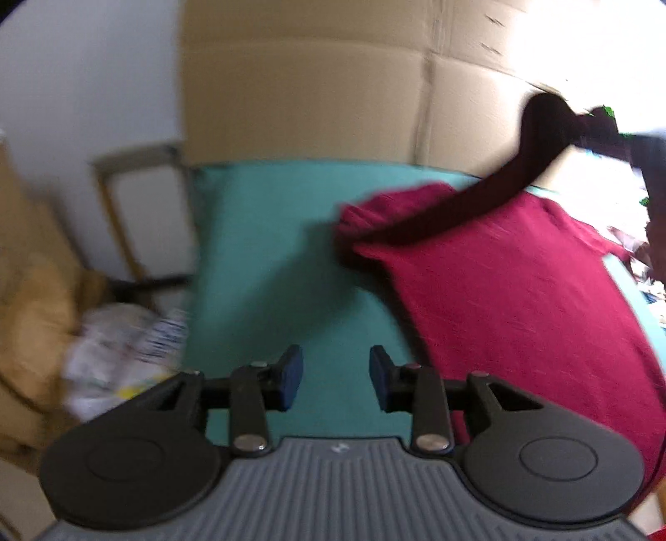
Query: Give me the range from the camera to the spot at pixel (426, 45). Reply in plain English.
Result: The camera is separated from the spot at pixel (426, 45) by 42.1 cm.
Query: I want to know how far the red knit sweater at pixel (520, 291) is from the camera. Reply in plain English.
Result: The distance between the lens and the red knit sweater at pixel (520, 291) is 36.7 cm.
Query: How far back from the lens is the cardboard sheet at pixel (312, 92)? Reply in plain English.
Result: The cardboard sheet at pixel (312, 92) sits 46.8 cm from the camera.
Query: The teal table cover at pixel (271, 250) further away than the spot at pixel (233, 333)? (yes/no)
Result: yes
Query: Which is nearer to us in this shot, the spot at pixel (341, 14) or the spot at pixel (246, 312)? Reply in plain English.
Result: The spot at pixel (341, 14) and the spot at pixel (246, 312) differ in depth, and the closer of them is the spot at pixel (246, 312).
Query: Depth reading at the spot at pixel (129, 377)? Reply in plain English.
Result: Judging by eye, the spot at pixel (129, 377) is 42.1 cm from the camera.
